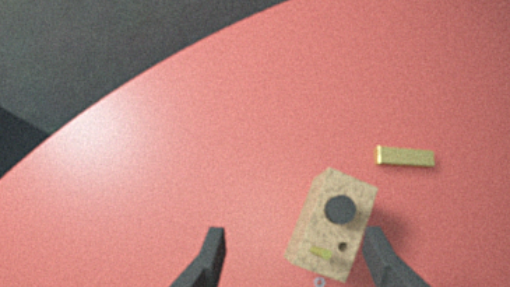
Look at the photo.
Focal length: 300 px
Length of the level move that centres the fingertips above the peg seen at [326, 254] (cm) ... 3 cm
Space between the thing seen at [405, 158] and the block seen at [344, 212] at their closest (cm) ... 4 cm
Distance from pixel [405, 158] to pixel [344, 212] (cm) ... 12 cm
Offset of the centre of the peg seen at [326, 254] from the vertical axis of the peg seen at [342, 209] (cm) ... 4 cm
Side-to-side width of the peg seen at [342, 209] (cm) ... 2 cm
